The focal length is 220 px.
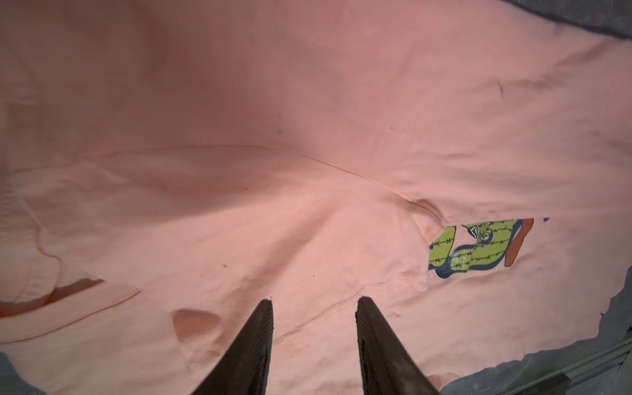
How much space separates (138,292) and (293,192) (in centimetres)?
11.1

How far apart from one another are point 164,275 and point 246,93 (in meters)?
0.114

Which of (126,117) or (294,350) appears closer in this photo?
(126,117)

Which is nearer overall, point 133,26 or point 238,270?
point 133,26

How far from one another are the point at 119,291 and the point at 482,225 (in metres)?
0.284

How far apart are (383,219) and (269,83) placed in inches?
4.70

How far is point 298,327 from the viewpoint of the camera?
0.179 m

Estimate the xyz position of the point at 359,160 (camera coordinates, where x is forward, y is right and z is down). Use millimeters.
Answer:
(149, 30, -18)

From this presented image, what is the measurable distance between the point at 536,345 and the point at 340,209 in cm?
39.7

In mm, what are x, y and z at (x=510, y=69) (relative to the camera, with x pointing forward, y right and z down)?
(162, 143, -82)

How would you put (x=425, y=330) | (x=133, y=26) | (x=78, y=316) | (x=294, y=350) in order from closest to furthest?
(x=133, y=26) < (x=78, y=316) < (x=294, y=350) < (x=425, y=330)

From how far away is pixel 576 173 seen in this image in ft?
0.734

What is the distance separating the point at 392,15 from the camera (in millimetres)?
127

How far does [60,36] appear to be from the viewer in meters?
0.094

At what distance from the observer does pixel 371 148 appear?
5.87 inches

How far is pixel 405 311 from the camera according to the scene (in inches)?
8.32

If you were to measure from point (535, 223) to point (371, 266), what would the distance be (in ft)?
0.629

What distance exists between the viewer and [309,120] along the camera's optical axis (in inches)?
5.22

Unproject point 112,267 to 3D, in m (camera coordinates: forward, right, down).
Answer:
(0.127, -0.117, 0.042)

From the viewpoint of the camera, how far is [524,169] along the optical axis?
19.8 cm

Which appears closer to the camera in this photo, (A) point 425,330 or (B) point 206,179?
(B) point 206,179

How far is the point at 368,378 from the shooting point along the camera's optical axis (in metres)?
0.075

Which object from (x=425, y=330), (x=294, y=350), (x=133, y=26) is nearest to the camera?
(x=133, y=26)
